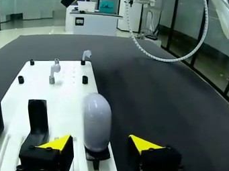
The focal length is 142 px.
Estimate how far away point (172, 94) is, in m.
0.259
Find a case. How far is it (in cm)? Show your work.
Location: (97, 120)
Endpoints: (84, 123), (111, 123)
Size in pixels = 111 - 84 = 27 px
Real size ~ 2.0 cm
Distance = focal length * real size / size in pixels = 142 * 2.0 / 27 = 10.5 cm
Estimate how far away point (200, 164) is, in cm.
12.3
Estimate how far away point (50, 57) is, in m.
0.358
